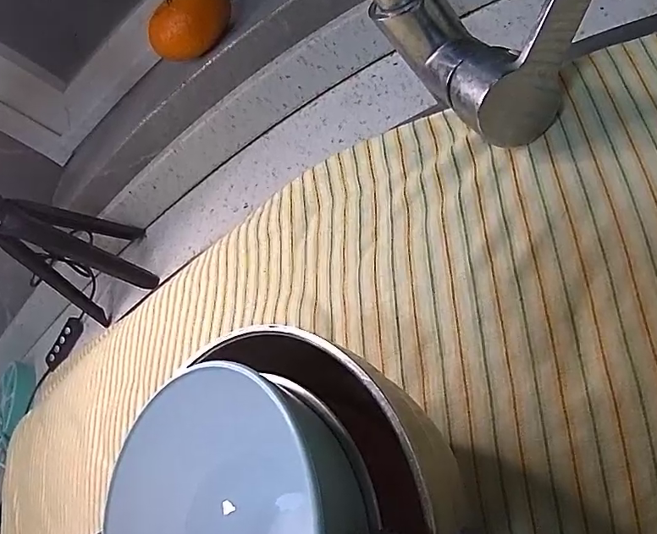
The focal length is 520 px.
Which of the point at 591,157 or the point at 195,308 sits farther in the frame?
the point at 195,308

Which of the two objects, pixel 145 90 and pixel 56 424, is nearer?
pixel 56 424

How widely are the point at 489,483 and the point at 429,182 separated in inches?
5.90

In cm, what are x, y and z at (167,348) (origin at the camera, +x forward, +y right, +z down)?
(34.6, -11.2, 5.0)

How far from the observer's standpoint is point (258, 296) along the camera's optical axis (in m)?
0.305

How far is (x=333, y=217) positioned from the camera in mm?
293

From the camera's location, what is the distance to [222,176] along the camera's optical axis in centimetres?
47.2

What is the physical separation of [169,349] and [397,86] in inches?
9.66

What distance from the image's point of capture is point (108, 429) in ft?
1.183

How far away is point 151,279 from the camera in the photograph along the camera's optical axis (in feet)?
1.513

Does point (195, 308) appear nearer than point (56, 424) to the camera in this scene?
Yes

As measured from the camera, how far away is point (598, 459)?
0.496ft

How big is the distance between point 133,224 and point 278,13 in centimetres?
26.2

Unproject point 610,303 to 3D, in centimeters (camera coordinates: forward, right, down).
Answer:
(17.4, 10.4, 1.0)

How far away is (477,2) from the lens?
359 millimetres

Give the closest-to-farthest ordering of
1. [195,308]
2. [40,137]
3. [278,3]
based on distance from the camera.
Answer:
1. [195,308]
2. [278,3]
3. [40,137]

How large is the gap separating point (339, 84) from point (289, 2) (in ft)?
0.278

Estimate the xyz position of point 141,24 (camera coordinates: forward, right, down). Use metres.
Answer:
(0.481, -0.200, -0.262)

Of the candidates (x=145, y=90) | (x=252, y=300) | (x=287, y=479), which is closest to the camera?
(x=287, y=479)

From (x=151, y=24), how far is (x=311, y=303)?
0.302 meters

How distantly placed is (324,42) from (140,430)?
0.327 m

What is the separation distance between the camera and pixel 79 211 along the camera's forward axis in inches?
20.21

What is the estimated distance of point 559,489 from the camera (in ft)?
0.507
